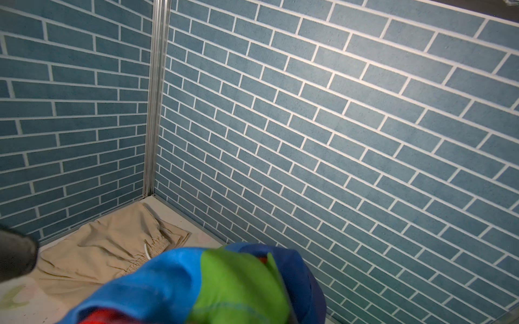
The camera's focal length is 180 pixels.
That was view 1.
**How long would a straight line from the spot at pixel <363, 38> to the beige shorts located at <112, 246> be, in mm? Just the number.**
902

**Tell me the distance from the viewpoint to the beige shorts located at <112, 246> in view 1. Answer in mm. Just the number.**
586

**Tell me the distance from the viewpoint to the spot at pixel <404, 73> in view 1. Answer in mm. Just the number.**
412

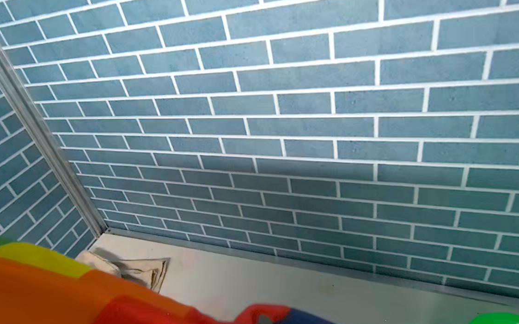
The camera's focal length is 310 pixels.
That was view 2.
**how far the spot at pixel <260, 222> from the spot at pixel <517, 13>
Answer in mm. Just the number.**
539

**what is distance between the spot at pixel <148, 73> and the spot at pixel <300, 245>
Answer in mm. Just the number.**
466

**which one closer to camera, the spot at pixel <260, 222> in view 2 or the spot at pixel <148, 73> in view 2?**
spot at pixel <148, 73> in view 2

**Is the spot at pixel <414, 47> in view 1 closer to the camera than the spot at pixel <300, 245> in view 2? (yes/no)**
yes

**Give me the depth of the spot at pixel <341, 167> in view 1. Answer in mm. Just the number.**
518

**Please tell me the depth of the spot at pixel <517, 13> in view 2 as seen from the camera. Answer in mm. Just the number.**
346

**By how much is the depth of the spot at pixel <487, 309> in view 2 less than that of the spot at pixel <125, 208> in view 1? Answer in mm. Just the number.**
145

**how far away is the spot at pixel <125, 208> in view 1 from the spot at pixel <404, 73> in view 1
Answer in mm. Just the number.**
967

